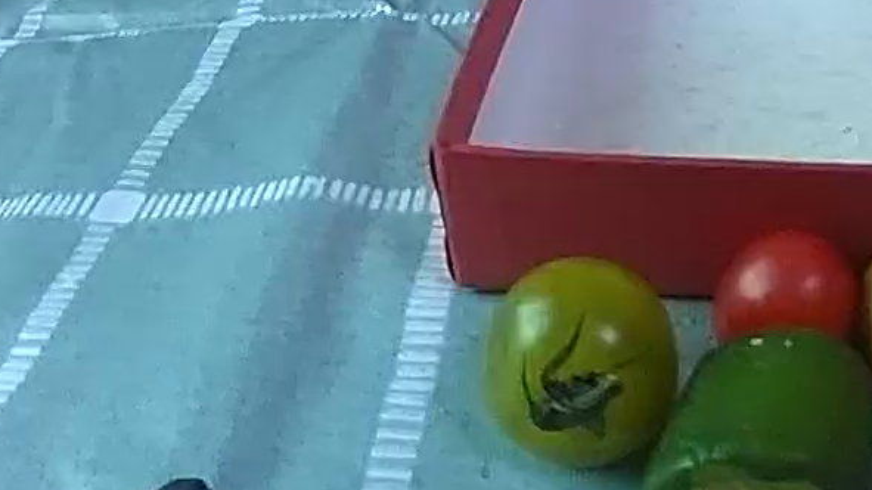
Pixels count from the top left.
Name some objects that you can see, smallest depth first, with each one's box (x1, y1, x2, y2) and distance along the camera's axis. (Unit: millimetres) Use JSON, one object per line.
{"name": "green tomato", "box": [484, 258, 677, 468], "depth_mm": 171}
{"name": "red cherry tomato", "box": [713, 230, 859, 342], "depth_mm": 193}

